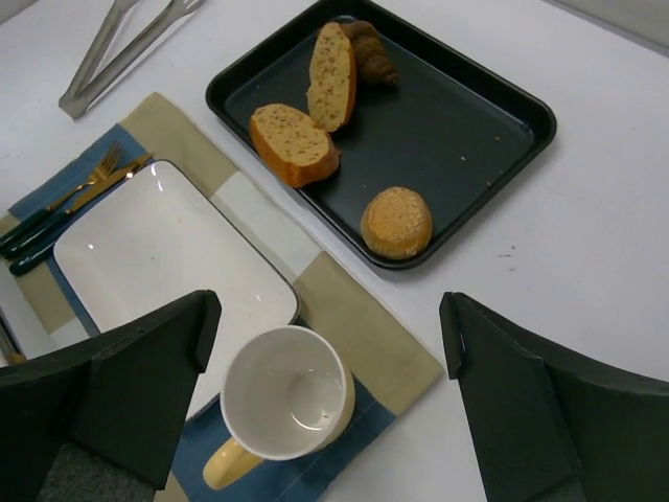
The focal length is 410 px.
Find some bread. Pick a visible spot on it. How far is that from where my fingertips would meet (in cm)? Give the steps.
Where the fingertips would meet: at (327, 300), depth ~ 14.9 cm
Bread: at (330, 94), depth ~ 43.4 cm
Forward = object depth - fingertip depth = 43.4 - 14.9 = 28.5 cm
Right of the fingertips ~ -0.8 cm
Down from the fingertips ~ -18.2 cm
Straight-line distance = sqrt(forward**2 + right**2 + down**2) = sqrt(28.5**2 + (-0.8)**2 + (-18.2)**2) = 33.8 cm
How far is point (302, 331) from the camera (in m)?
0.27
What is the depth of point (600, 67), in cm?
43.9
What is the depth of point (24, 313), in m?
0.42
